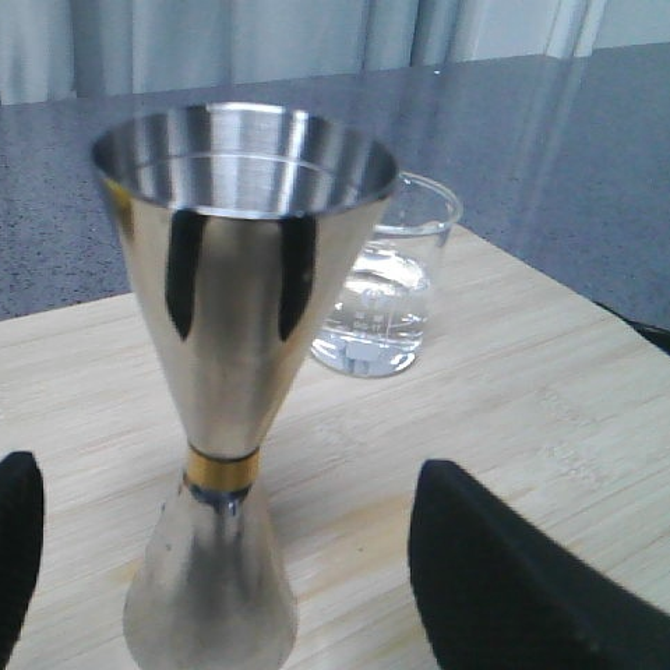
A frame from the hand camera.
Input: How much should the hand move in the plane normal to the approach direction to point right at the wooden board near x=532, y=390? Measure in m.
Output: right: 0.108, down: 0.042
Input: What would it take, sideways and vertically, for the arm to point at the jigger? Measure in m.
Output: right: 0.001, up: 0.047
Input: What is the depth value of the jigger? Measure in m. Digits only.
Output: 0.089
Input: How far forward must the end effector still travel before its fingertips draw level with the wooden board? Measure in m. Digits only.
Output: 0.121
